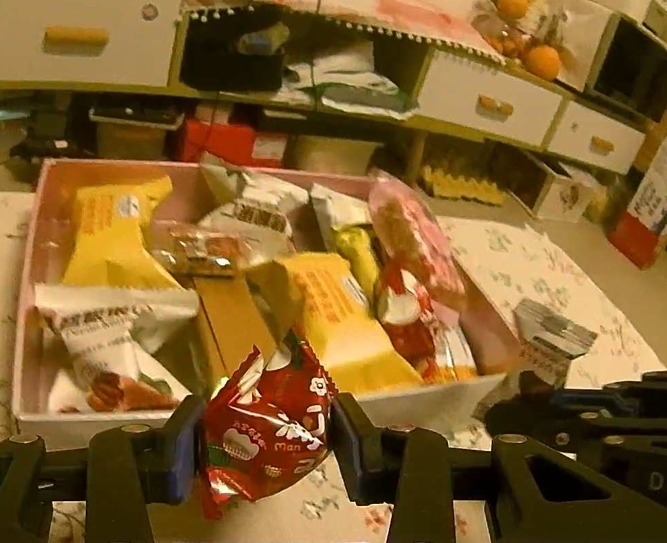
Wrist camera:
Tell me the distance between the camera and the surface at <125, 190>. Reply in plain English.
The camera is separated from the surface at <125, 190> by 26.5 centimeters.
Camera-to-surface at <509, 339> range? Reply in plain English.
The camera sees the surface at <509, 339> at a depth of 27.8 centimeters.
Which one is more distant from the lens: the surface at <329, 118> or the surface at <371, 459>? Reply in plain English.
Out of the surface at <329, 118> and the surface at <371, 459>, the one further from the camera is the surface at <329, 118>.
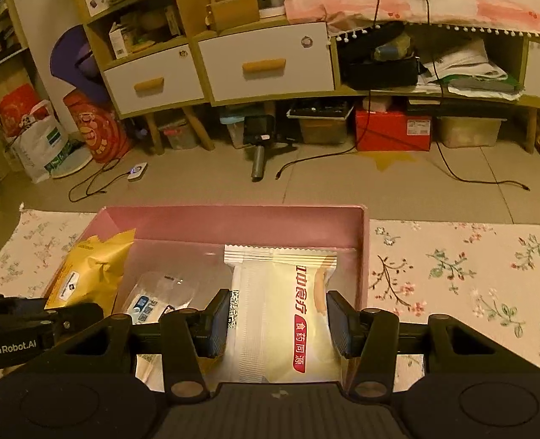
Tell me the distance between the camera and the surface at <287, 388>. Reply in plain English.
The camera is separated from the surface at <287, 388> by 5.6 centimeters.
Camera-to-surface at <148, 207> range? Reply in plain English.
The camera sees the surface at <148, 207> at a depth of 26.9 centimeters.
Which one is more distant from the lens: the surface at <336, 9> or the surface at <67, 75>? Reply in plain English.
Out of the surface at <336, 9> and the surface at <67, 75>, the one further from the camera is the surface at <67, 75>.
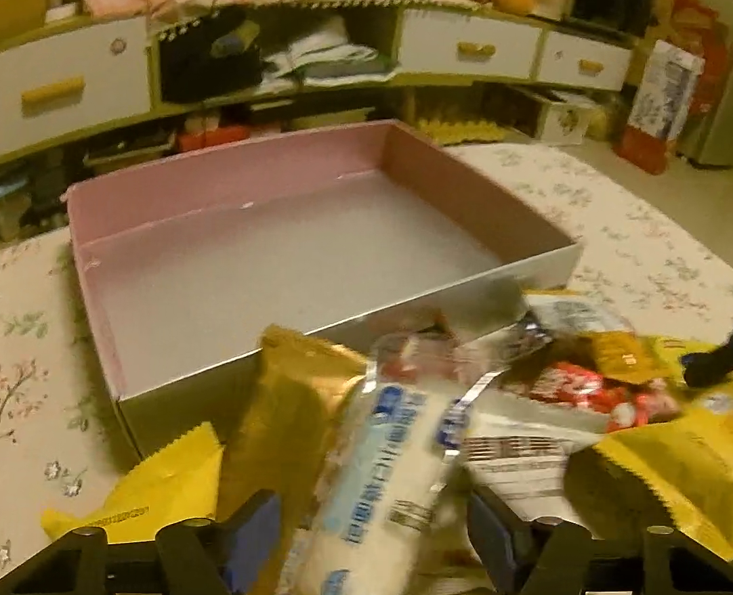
Tell me the distance between the camera and the surface at <186, 541>. Reply in plain English.
The camera is separated from the surface at <186, 541> by 8.4 centimeters.
Camera-to-surface at <24, 129> range? Reply in plain English.
The camera sees the surface at <24, 129> at a depth of 73.1 centimeters.
Which one is more distant from the lens: the surface at <184, 19> or the surface at <672, 258>? Reply in plain English.
Out of the surface at <184, 19> and the surface at <672, 258>, the one further from the camera is the surface at <184, 19>.
